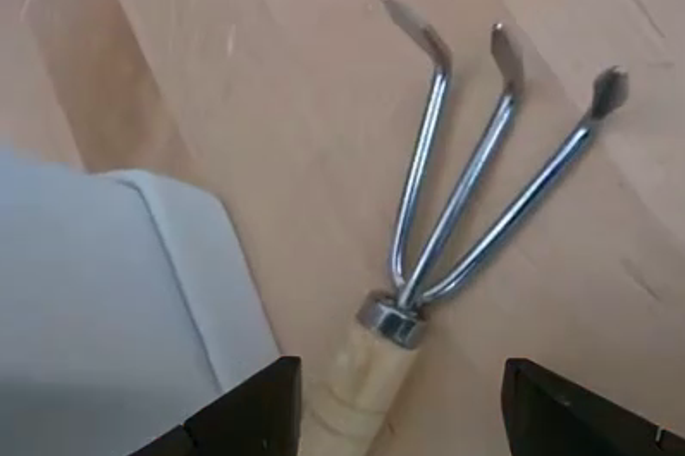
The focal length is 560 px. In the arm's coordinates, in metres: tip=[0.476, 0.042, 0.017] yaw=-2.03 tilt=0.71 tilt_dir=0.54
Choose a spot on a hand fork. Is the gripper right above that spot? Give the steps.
Hand fork: pixel (391, 320)
Where the gripper would land: (446, 369)
Error right in the image ≈ -0.007 m
Error up in the image ≈ 0.011 m
Image right, in the arm's axes = (cos(yaw), sin(yaw)) = (cos(-2.03), sin(-2.03)) = (-0.443, -0.896)
Image up, in the arm's axes = (-sin(yaw), cos(yaw)) = (0.896, -0.443)
Move = error right · image right + error up · image up = -0.007 · (-0.443, -0.896) + 0.011 · (0.896, -0.443) = (0.013, 0.001) m
Goal = tip + move = (0.476, 0.042) + (0.013, 0.001) = (0.489, 0.043) m
Length of the move = √(0.013² + 0.001²) = 0.013 m
Lined up (within 0.02 m)? 0.013 < 0.02, so yes
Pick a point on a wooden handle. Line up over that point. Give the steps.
Wooden handle: pixel (345, 398)
Where the gripper would land: (446, 369)
Error right in the image ≈ -0.016 m
Error up in the image ≈ -0.006 m
Image right, in the arm's axes = (cos(yaw), sin(yaw)) = (cos(-2.03), sin(-2.03)) = (-0.443, -0.896)
Image up, in the arm's axes = (-sin(yaw), cos(yaw)) = (0.896, -0.443)
Move = error right · image right + error up · image up = -0.016 · (-0.443, -0.896) + (-0.006) · (0.896, -0.443) = (0.002, 0.017) m
Goal = tip + move = (0.476, 0.042) + (0.002, 0.017) = (0.478, 0.059) m
Length of the move = √(0.002² + 0.017²) = 0.017 m
Already lined up (within 0.02 m)? 0.017 < 0.02, so yes
